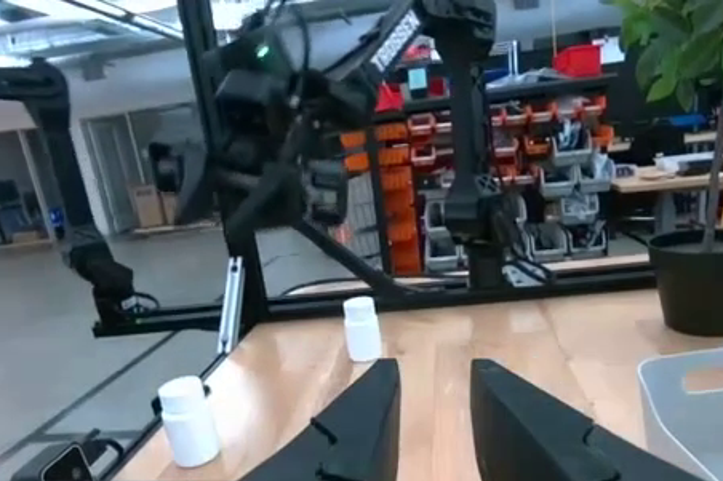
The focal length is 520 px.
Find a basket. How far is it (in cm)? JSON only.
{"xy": [707, 425], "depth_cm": 36.9}
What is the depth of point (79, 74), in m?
4.743
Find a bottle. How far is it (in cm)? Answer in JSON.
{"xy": [189, 424], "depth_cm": 43.4}
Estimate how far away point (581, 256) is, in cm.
232.0
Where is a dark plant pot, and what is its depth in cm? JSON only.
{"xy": [707, 282], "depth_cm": 53.0}
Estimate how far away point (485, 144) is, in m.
0.719
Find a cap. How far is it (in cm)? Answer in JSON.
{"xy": [181, 392], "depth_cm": 43.3}
